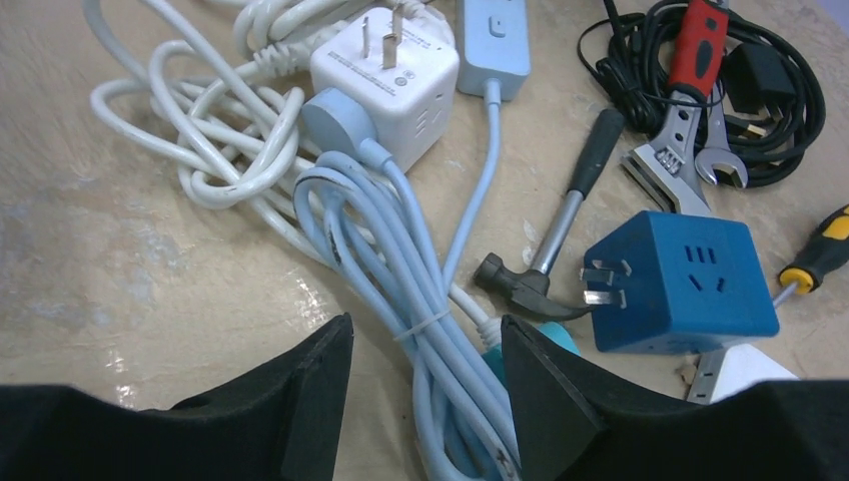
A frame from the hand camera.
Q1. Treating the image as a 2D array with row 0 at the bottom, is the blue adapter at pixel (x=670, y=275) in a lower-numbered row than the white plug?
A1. Yes

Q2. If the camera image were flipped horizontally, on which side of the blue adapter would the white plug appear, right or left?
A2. Right

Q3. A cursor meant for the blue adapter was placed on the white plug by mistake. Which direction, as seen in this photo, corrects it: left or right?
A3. Right

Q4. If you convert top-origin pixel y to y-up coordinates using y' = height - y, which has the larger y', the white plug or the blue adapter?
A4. The white plug

